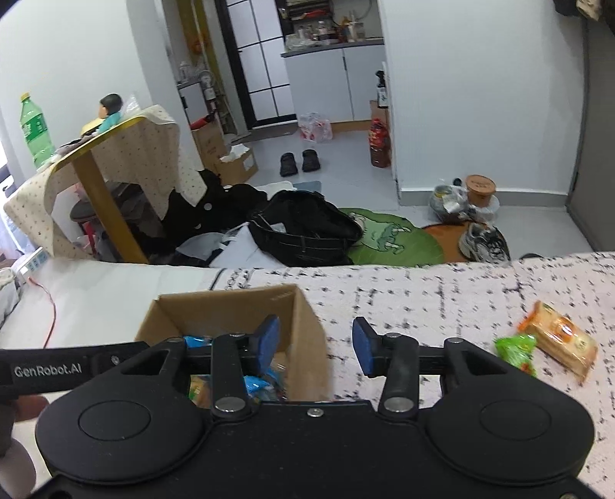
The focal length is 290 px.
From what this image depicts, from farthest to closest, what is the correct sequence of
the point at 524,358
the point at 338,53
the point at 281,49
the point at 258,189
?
the point at 281,49
the point at 338,53
the point at 258,189
the point at 524,358

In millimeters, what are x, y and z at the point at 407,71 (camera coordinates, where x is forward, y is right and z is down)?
(935, 368, -720)

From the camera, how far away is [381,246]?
1091 mm

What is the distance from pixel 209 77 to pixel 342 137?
5.109ft

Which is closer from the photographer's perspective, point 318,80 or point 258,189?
point 258,189

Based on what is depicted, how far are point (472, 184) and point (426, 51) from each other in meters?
0.576

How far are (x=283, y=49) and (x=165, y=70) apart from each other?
157.1cm

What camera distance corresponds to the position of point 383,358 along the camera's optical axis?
0.286 feet

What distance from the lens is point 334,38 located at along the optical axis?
1883 millimetres

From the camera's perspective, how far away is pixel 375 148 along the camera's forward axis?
1537 millimetres

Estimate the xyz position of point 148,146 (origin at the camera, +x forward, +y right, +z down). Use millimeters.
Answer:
(857, -601, -384)

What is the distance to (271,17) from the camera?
2.070 meters

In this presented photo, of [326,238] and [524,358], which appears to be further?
[326,238]

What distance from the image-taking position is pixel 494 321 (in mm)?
260

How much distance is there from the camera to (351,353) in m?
0.283

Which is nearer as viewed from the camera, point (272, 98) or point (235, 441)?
point (235, 441)

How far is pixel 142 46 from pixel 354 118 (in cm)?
172.7

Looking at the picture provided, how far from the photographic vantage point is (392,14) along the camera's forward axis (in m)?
0.773

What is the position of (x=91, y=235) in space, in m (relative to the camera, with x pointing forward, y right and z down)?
(1.012, -1.024, -0.075)

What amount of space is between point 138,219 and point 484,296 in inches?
59.42

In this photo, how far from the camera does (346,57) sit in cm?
186.3

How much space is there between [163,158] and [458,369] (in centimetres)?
107.5

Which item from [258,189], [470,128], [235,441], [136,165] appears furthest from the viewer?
[258,189]
